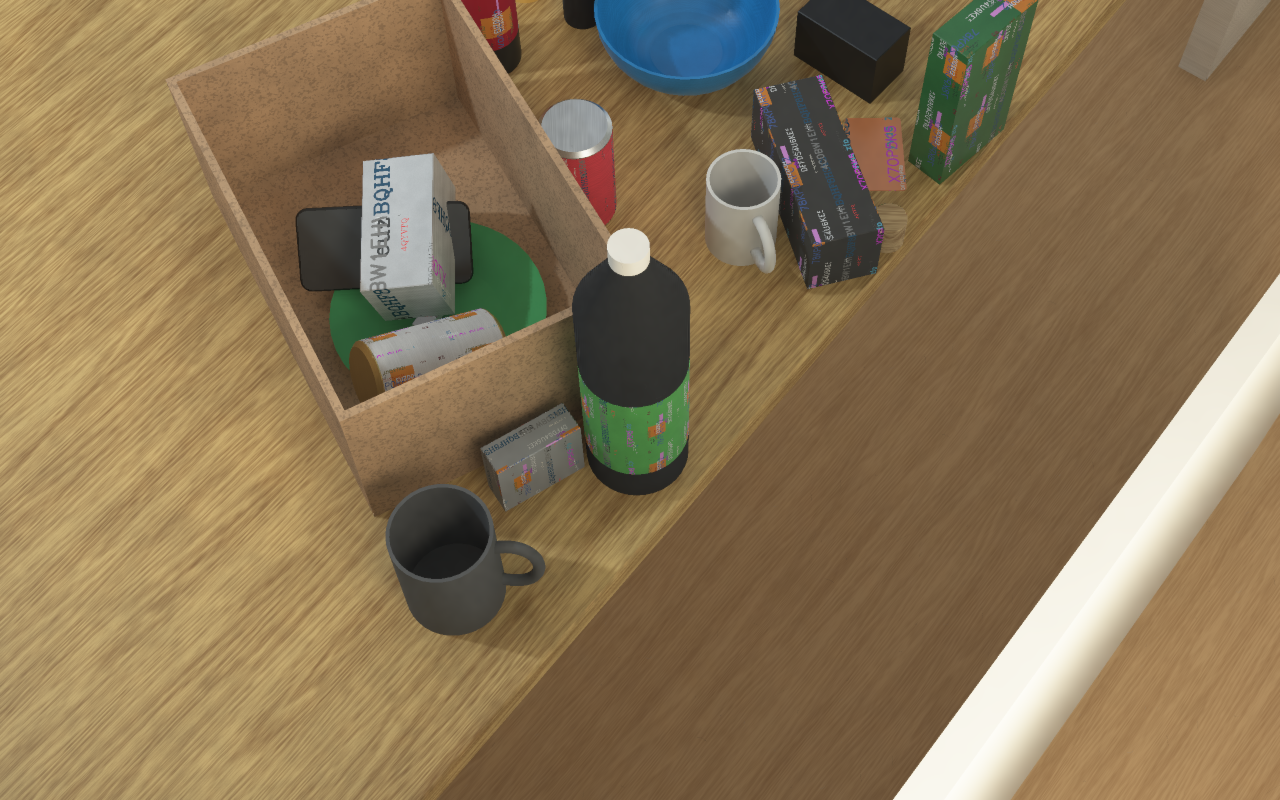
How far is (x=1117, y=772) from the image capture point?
2254 millimetres

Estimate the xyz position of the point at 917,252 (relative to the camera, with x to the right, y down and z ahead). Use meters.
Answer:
(0.437, -0.232, 2.663)

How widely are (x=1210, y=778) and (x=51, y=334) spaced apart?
1.58 meters

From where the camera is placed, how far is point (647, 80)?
158.6cm

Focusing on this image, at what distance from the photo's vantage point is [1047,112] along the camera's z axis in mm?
2792

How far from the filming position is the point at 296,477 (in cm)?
145.3

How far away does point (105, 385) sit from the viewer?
1.50m

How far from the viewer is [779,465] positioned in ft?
8.15

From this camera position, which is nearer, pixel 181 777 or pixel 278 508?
pixel 181 777

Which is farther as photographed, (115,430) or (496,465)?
(115,430)

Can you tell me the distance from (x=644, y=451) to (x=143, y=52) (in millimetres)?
707

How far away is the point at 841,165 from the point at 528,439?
386 mm

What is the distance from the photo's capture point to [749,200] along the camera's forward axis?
156.5 centimetres

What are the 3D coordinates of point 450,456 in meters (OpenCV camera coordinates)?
(-0.158, 0.047, 1.414)

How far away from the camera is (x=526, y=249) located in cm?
155.9

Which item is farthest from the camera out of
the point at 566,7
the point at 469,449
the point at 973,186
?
the point at 973,186

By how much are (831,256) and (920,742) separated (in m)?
1.00
